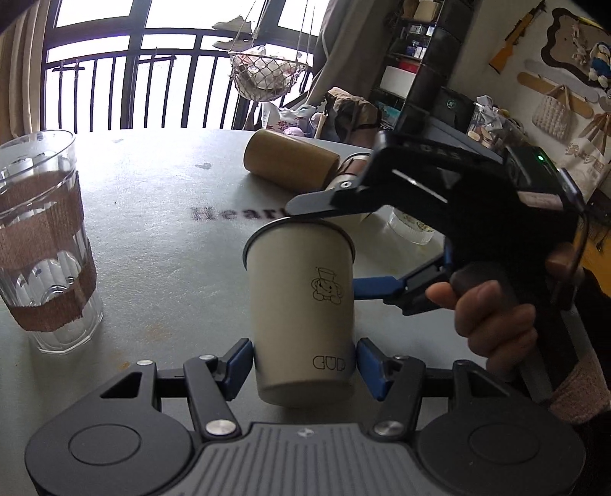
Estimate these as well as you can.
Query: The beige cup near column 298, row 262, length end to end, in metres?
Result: 0.100 m
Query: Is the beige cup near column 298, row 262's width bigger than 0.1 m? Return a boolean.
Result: false
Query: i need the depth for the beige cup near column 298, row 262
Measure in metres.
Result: 0.143 m
